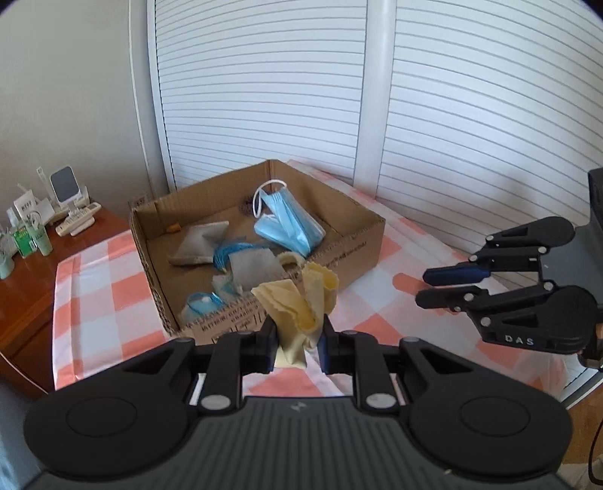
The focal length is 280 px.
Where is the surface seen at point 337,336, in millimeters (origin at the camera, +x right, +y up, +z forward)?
(16, -33, 108)

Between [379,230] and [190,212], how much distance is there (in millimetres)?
288

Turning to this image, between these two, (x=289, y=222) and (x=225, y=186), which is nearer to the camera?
(x=289, y=222)

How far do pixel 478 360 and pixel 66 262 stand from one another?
2.042 feet

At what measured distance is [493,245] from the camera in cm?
20.2

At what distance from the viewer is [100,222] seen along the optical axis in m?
0.557

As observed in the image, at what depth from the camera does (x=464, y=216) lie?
1.512 ft

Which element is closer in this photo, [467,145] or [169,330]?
[169,330]

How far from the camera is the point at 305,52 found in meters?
0.473

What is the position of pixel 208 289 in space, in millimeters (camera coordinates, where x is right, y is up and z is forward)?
(-105, -43, 315)

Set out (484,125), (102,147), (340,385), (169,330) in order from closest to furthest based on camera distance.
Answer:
1. (169,330)
2. (340,385)
3. (484,125)
4. (102,147)

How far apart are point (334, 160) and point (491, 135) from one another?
0.339m

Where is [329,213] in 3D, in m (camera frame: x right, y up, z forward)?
(0.044, 0.056, 0.394)

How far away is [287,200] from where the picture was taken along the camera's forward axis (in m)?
0.333

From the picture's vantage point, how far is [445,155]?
422mm

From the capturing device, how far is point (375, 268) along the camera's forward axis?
0.365 metres

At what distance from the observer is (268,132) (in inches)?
25.33

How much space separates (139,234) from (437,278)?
0.349m

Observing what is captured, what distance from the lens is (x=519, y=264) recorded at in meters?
0.174

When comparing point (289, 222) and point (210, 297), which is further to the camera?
point (289, 222)

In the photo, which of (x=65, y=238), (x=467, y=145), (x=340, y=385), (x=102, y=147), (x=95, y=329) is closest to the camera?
(x=340, y=385)

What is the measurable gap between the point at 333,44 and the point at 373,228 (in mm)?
404

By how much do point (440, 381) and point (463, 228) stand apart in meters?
0.503
